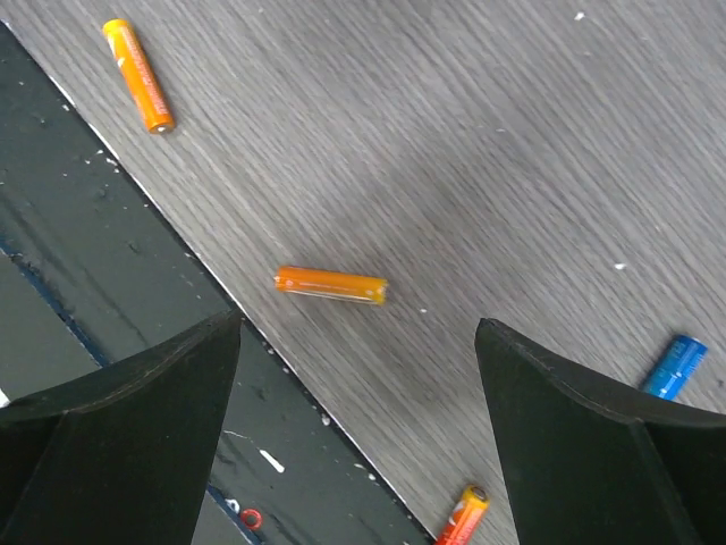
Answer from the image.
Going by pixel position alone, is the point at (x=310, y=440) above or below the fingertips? below
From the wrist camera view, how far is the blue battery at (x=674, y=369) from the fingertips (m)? 0.12
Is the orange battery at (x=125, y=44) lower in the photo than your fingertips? no
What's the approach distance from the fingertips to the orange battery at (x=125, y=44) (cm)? 9
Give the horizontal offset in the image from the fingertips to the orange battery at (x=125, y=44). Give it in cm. 9 to the left
